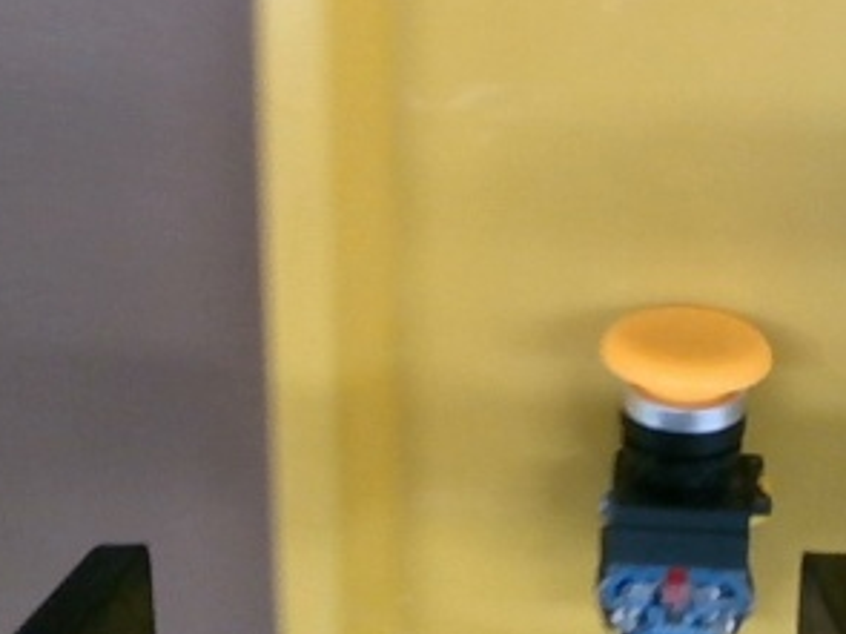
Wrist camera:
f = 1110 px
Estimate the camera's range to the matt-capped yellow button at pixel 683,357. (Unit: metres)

0.250

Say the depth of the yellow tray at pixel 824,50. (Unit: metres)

0.260

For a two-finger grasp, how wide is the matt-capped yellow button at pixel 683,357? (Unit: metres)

0.038

